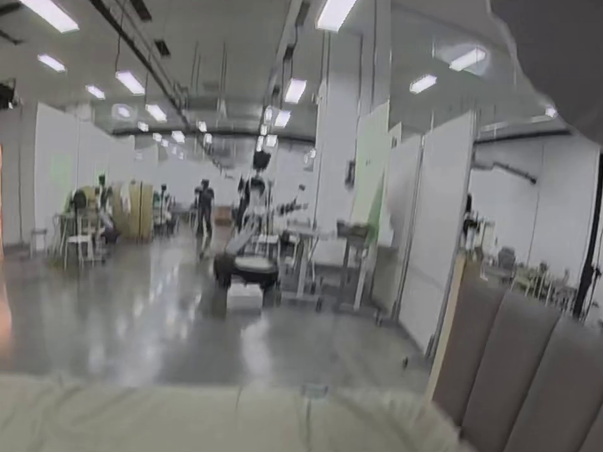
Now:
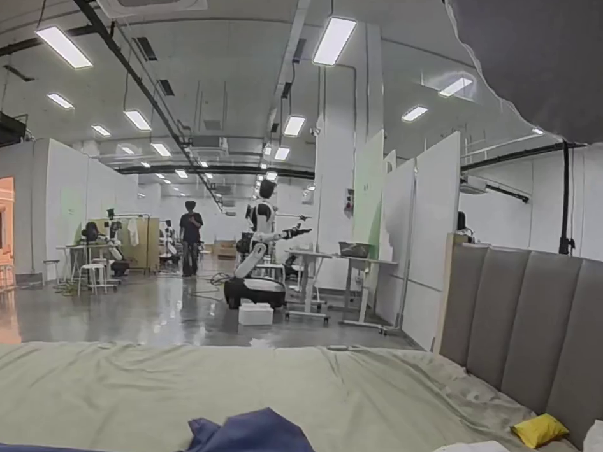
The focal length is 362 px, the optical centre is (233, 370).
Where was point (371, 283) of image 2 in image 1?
[369, 265]
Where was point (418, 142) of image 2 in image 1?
[425, 117]
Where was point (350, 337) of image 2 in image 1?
[342, 333]
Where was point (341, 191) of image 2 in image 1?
[342, 163]
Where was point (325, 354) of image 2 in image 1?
[297, 405]
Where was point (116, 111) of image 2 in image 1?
[109, 72]
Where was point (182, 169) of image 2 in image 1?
[179, 132]
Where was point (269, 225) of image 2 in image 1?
[264, 199]
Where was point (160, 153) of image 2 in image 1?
[156, 116]
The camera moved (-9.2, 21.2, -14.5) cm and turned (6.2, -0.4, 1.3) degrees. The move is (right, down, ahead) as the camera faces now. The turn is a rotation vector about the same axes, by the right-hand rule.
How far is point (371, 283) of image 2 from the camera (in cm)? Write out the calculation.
Match in image 1: (369, 265)
Lens distortion: too large to triangulate
Depth by eye: about 401.1 cm
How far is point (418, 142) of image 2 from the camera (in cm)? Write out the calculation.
Match in image 1: (425, 117)
Lens distortion: too large to triangulate
Depth by eye: about 578.6 cm
